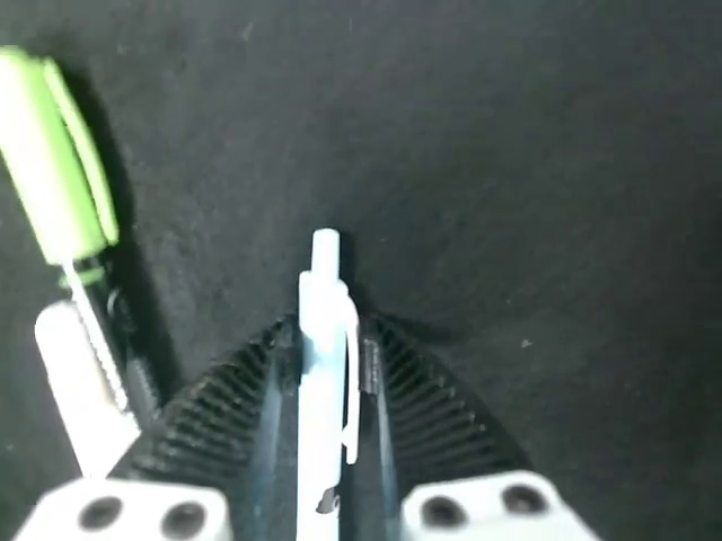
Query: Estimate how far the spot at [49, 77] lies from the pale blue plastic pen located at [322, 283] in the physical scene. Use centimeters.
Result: 7.2cm
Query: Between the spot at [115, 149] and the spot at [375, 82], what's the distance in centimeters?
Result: 5.8cm
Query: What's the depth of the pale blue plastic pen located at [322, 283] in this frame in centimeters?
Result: 11.9cm
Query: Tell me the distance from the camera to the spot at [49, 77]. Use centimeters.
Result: 10.7cm
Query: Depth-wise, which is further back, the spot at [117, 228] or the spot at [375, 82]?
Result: The spot at [117, 228]
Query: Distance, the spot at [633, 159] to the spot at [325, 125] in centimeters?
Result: 6.3cm
